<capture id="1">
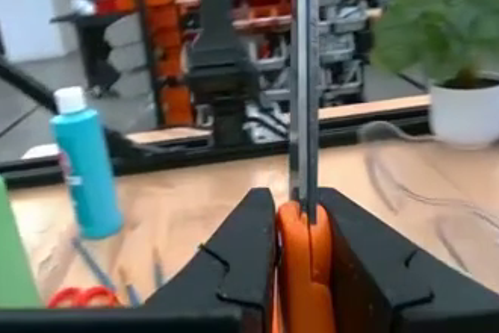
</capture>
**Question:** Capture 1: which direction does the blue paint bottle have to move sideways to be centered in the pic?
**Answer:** Right

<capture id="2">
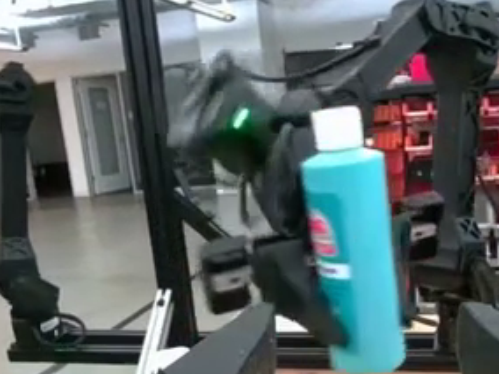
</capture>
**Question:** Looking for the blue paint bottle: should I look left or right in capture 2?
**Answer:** Right

